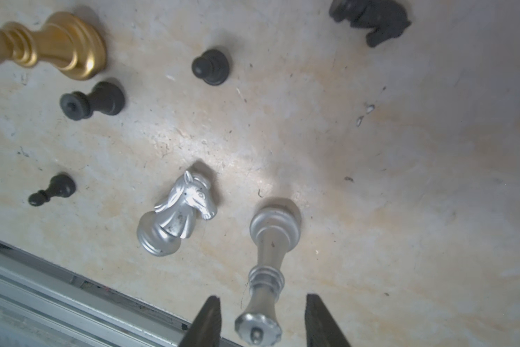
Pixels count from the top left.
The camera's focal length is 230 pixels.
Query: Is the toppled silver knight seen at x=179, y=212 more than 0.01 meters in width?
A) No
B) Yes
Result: B
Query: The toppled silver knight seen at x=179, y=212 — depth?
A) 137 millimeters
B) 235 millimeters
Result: A
